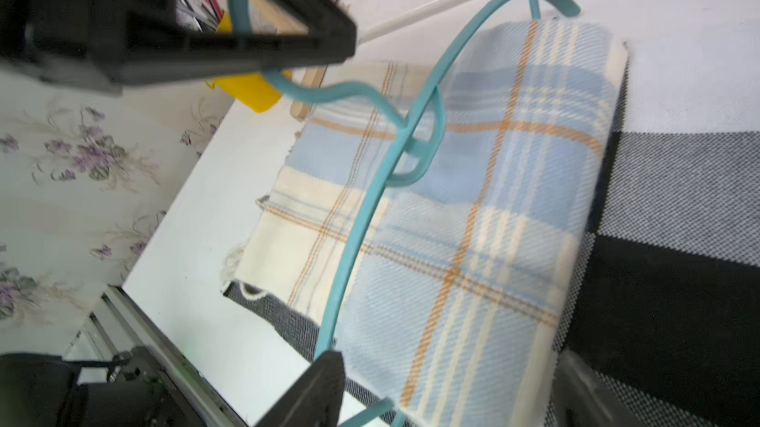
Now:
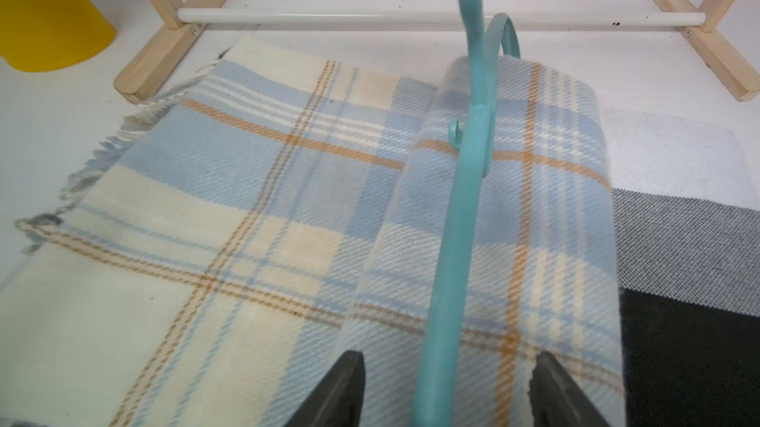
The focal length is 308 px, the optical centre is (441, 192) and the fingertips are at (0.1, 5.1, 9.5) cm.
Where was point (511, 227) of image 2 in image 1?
[475, 190]
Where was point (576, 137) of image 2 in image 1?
[560, 94]
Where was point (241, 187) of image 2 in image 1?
[341, 171]
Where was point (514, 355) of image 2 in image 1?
[452, 283]
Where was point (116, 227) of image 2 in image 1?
[288, 200]
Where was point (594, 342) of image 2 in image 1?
[519, 281]
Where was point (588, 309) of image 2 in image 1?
[521, 256]
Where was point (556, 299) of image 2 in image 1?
[494, 247]
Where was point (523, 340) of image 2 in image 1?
[462, 274]
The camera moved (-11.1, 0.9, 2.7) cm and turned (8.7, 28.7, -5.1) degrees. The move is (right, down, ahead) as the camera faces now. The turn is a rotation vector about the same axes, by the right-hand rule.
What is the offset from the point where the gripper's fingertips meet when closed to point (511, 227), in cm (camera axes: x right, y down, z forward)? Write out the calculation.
Match in image 1: (475, 190)
Lens distortion: small
With the camera's turn undone = (475, 190) rotated by (-8.7, -28.7, 5.1) degrees = (311, 236)
Parallax in x = 311 - 511 = -200 px
Pixels from centre = 311 - 441 = -130 px
Depth = (focal length × move right - pixels from centre × move ahead) / parallax = (308 × (-11.1) - (-130) × 2.7) / (-200) = (-3418.8 - (-351)) / (-200) = -3067.8 / (-200) = 15.3 cm
Right of the camera = (x - centre x) × depth / focal length = (511 - 441) × 15.3 / 308 = 3.5 cm
Down from the camera = (y - centre y) × depth / focal length = (227 - 192) × 15.3 / 308 = 1.7 cm
From the fingertips = (right, down, depth) - fingertips = (3.5, 1.7, 15.3) - (0.1, 5.1, 9.5) = (3.4, -3.4, 5.8) cm
Would closing now pinch that exact spot? no
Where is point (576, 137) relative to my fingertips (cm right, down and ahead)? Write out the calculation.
Match in image 1: (560, 94)
Lens distortion: small
With the camera's turn undone = (560, 94) rotated by (-8.7, -28.7, 5.1) degrees = (404, 152)
Parallax in x = 404 - 576 = -172 px
Pixels from centre = 404 - 441 = -37 px
Depth = (focal length × move right - pixels from centre × move ahead) / parallax = (308 × (-11.1) - (-37) × 2.7) / (-172) = (-3418.8 - (-99.9)) / (-172) = -3318.9 / (-172) = 19.3 cm
Right of the camera ≈ 8.5 cm
Down from the camera ≈ -3.3 cm
From the fingertips = (right, down, depth) - fingertips = (8.5, -3.3, 19.3) - (0.1, 5.1, 9.5) = (8.4, -8.4, 9.8) cm
Would closing now pinch that exact spot? no
